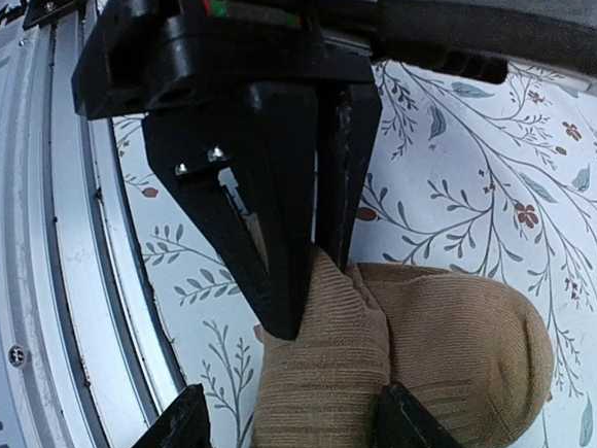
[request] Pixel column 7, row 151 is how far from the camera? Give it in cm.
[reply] Roughly 17.3 centimeters.
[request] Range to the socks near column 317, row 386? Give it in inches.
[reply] Approximately 3.8 inches.
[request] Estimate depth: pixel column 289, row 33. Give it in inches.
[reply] Estimated at 3.1 inches.
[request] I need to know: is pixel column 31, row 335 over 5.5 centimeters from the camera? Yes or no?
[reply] yes
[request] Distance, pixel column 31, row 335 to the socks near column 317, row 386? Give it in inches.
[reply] Around 5.4 inches, point to point.
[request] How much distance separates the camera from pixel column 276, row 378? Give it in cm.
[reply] The camera is 10.3 centimeters from pixel column 276, row 378.
